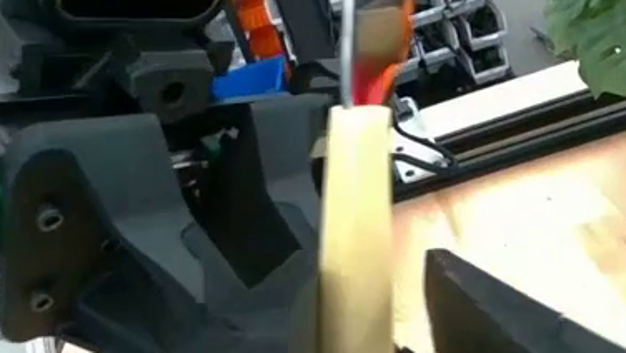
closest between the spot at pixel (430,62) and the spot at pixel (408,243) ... the spot at pixel (408,243)
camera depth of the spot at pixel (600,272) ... 41.4 centimetres
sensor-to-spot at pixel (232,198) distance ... 14.0 centimetres
